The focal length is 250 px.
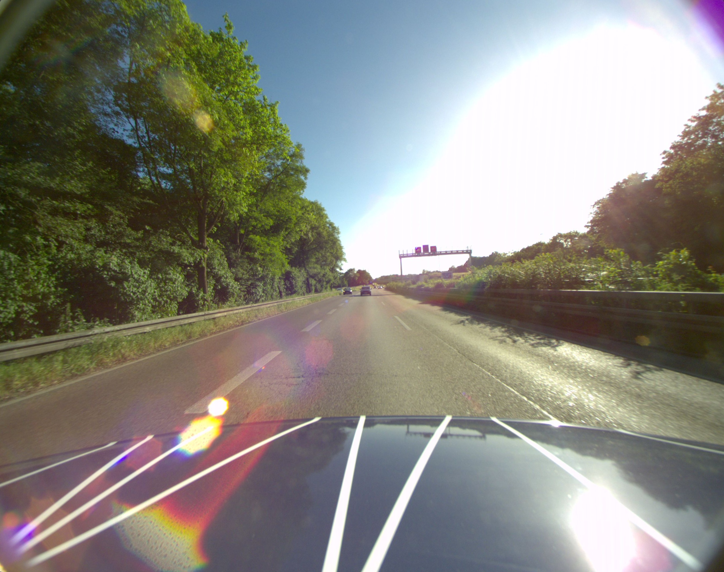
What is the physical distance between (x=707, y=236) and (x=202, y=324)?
4510cm

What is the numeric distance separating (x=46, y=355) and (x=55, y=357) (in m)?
0.16

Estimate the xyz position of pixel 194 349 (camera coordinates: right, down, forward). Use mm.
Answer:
(-4951, 1777, 7460)

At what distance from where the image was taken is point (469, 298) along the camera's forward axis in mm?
15467

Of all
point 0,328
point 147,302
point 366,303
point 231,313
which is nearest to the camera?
point 0,328

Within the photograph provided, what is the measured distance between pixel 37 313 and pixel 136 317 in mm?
2166

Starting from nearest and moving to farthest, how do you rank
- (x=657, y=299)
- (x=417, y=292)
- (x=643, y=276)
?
(x=657, y=299) < (x=643, y=276) < (x=417, y=292)

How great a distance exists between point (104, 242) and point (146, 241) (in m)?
1.43

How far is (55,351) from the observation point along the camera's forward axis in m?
5.10

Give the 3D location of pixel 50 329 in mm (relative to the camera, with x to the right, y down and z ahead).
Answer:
(-9204, 1198, 7481)

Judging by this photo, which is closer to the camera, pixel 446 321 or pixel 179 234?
pixel 446 321

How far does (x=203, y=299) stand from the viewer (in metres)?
13.1

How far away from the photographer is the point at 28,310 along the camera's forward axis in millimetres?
6876

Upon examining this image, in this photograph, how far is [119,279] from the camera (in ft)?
28.3

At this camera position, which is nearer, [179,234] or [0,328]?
[0,328]

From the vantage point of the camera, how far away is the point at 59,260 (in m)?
7.64

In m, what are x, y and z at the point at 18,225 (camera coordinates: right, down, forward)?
(-12.17, -2.23, 8.97)

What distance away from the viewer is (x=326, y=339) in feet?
27.0

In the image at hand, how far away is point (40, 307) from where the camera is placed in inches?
281

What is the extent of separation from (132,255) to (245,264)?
7.82 m

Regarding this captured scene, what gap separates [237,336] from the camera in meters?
9.24

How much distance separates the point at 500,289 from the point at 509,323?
114 inches

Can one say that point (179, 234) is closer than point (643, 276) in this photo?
No
